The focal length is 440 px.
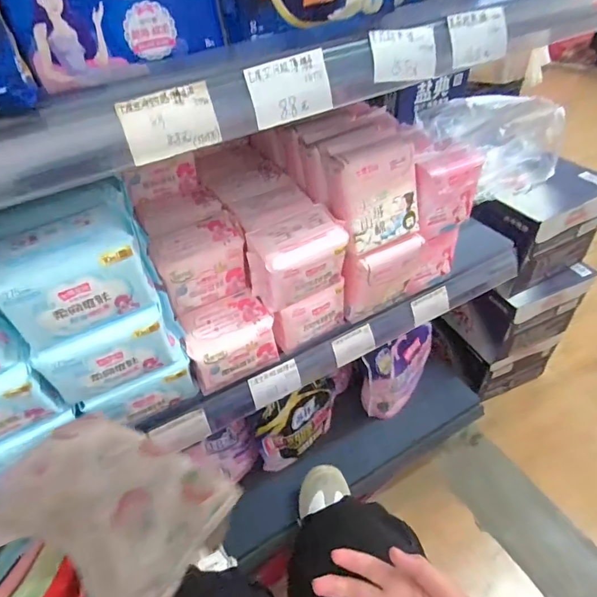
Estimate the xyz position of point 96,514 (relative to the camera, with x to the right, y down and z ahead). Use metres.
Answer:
(-0.147, 0.156, 0.313)

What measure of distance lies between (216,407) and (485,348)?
24.99 inches

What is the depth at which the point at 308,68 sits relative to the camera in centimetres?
34.6

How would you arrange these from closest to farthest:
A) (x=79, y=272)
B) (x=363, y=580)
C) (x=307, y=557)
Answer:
(x=79, y=272) → (x=363, y=580) → (x=307, y=557)

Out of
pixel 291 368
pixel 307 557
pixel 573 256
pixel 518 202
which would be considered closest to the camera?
pixel 307 557

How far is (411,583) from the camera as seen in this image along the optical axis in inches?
14.88

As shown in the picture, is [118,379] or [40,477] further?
[118,379]

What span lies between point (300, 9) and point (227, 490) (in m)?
0.367

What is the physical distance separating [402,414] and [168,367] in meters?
0.764

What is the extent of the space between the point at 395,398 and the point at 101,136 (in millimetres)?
742

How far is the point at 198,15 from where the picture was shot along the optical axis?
12.38 inches

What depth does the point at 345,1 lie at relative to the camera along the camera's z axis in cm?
34.0

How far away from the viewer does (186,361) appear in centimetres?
48.2

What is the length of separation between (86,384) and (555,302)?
36.11 inches

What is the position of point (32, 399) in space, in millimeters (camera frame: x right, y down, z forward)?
(-241, 92, 386)

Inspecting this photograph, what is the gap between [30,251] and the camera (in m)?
0.330

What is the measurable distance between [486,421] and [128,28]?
1323mm

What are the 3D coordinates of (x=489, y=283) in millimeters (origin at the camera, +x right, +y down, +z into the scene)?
(351, -29, 824)

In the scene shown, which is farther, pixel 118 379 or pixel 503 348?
pixel 503 348

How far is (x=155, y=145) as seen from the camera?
308 millimetres

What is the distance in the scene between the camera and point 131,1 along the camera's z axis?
0.289 meters

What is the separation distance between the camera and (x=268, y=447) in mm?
820

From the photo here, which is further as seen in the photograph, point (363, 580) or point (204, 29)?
point (363, 580)
